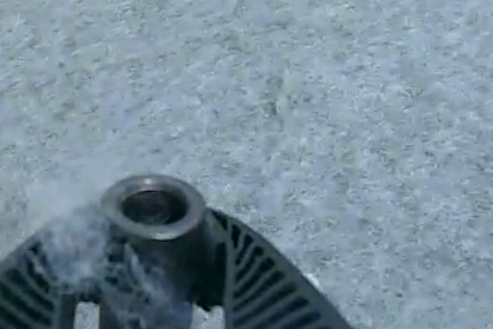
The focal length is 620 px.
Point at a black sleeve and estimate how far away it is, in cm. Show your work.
Location: (147, 288)
Endpoints: (97, 200), (190, 328)
Size in the image = sqrt((190 - 97)**2 + (328 - 200)**2) = 158 px
Physical size ~ 2.9 cm
Distance = focal length * physical size / size in the image = 620 * 2.9 / 158 = 11.4 cm
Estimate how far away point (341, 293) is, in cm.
20.7
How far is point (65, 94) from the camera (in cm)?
30.6
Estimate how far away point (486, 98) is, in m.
0.246
